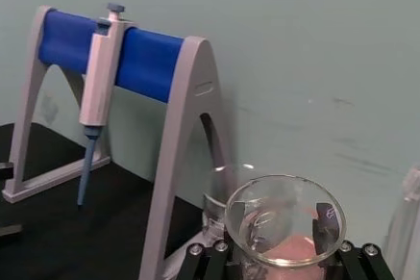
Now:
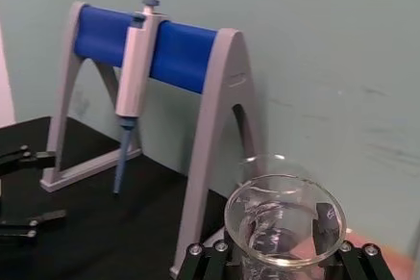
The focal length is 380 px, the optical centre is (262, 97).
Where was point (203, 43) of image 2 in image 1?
[169, 51]
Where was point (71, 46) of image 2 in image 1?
[36, 52]
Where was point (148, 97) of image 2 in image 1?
[114, 105]
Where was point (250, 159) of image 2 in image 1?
[219, 168]
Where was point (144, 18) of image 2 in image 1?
[109, 25]
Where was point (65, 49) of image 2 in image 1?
[30, 55]
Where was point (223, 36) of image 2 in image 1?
[189, 44]
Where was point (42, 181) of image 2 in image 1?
[4, 191]
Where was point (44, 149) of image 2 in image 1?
[5, 158]
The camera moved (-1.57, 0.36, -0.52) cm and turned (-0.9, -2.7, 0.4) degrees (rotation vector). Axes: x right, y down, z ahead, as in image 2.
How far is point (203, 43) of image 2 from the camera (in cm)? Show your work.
Match in image 1: (169, 51)
Lens distortion: small
Without the rotation = (169, 51) rotated by (0.9, 2.7, -0.4) degrees = (187, 46)
Disparity in x = 187 - 203 = -16 px
Pixels from centre = 187 - 262 = -75 px
Depth = (focal length · move right - pixels from centre · move ahead) / disparity = (380 · (-1.57) - (-75) · (-0.52)) / (-16) = (-596.6 - 39) / (-16) = -635.6 / (-16) = 39.7 cm
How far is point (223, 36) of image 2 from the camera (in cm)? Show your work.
Match in image 1: (189, 44)
Lens distortion: small
Without the rotation = (189, 44) rotated by (0.9, 2.7, -0.4) degrees = (207, 39)
Disparity in x = 207 - 223 = -16 px
Pixels from centre = 207 - 262 = -55 px
Depth = (focal length · move right - pixels from centre · move ahead) / disparity = (380 · (-1.57) - (-55) · (-0.52)) / (-16) = (-596.6 - 28.6) / (-16) = -625.2 / (-16) = 39.1 cm
